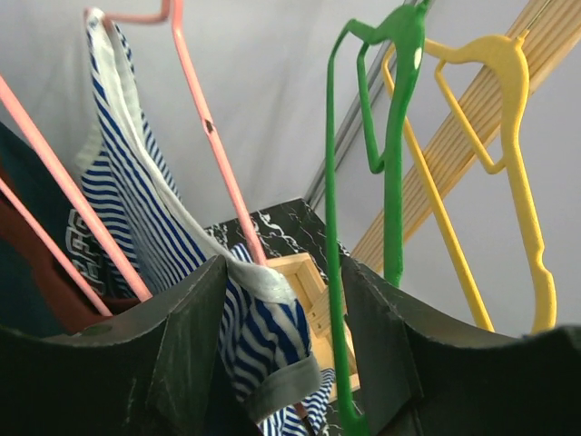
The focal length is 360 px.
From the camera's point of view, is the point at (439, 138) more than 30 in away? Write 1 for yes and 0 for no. 0
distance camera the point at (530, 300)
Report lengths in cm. 53.7 cm
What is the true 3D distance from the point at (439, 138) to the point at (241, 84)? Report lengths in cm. 26.4 cm
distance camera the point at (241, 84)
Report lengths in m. 0.468 m
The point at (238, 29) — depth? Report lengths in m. 0.405 m
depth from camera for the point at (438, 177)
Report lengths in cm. 35.7 cm
